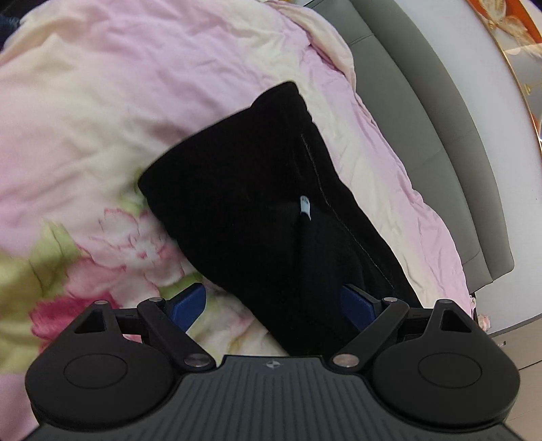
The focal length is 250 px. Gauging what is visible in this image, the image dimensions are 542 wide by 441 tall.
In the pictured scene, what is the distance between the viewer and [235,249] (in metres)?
0.17

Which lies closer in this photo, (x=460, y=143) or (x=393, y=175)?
(x=393, y=175)

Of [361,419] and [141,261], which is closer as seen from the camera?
[361,419]

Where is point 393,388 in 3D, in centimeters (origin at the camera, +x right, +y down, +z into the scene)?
(2.9, 3.9, 4.7)

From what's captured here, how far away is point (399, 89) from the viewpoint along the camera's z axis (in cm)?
89.4

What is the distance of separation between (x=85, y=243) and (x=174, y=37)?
26.3 cm

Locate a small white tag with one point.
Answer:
(306, 205)

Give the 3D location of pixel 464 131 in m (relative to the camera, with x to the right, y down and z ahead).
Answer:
(0.920, -0.454, 0.888)

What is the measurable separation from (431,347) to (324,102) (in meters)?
0.53

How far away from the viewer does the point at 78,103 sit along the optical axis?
5.09 inches

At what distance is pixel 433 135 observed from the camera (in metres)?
0.94

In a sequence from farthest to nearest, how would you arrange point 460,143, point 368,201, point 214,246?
point 460,143 → point 368,201 → point 214,246

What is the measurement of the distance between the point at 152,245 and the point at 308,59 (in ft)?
2.20

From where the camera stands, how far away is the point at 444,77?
817mm

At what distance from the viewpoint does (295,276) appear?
0.607ft

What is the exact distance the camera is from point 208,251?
0.546ft

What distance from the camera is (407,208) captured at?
0.74 meters

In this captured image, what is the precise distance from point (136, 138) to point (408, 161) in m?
1.12
